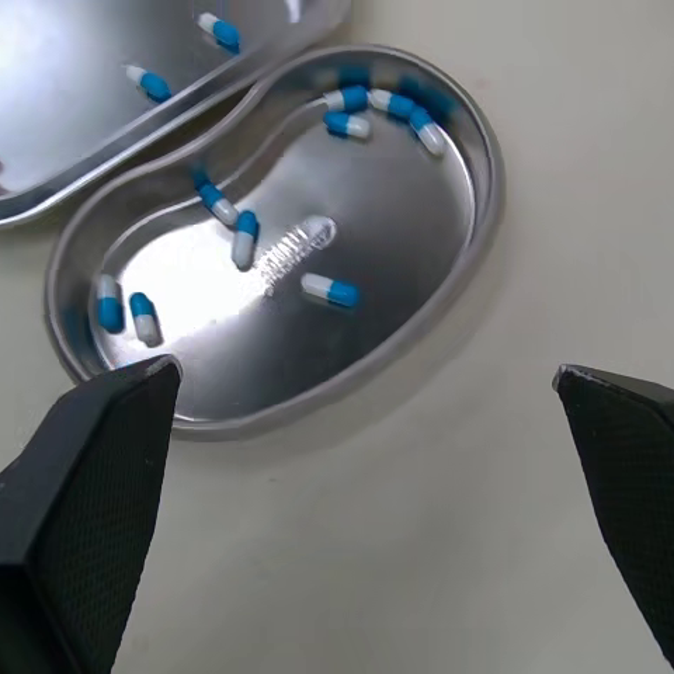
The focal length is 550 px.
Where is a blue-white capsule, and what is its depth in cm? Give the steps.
Pixel: (339, 294)
Opposite edges: (302, 282), (359, 299)
Span in the image = √((359 - 302)² + (299 - 282)²) = 59 px
Real span ≈ 2.3 cm
Depth = focal length × real span / span in the image = 550 × 2.3 / 59 = 21.4 cm
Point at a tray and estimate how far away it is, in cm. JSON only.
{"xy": [264, 351], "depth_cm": 20.4}
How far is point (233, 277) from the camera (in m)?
0.21
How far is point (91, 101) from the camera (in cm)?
24.3
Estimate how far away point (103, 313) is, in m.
0.20
